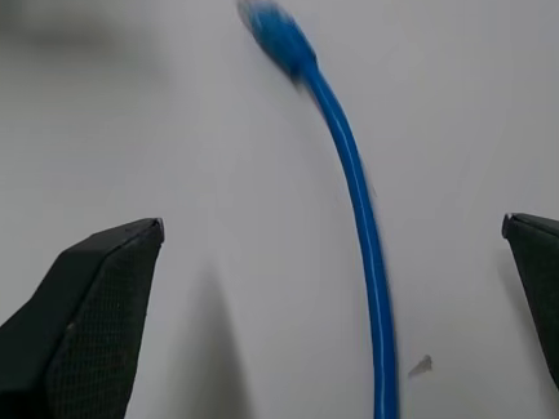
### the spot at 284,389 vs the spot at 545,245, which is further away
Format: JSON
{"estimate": "spot at 284,389"}

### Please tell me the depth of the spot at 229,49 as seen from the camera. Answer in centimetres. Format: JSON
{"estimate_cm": 17}

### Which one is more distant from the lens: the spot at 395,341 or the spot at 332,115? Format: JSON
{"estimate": "spot at 332,115"}

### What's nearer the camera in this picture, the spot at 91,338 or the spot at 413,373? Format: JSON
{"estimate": "spot at 91,338"}

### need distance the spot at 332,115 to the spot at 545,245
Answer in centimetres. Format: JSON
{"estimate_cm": 8}

